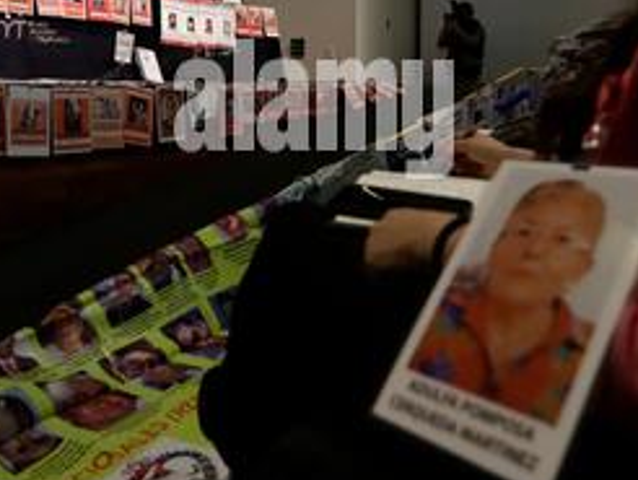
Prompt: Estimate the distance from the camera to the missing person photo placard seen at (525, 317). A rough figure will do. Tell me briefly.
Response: 898 mm, roughly.

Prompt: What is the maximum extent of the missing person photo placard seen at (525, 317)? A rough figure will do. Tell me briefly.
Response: That's around 286 mm.

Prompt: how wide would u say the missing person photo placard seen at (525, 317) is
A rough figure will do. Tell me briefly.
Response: 158 mm or so.

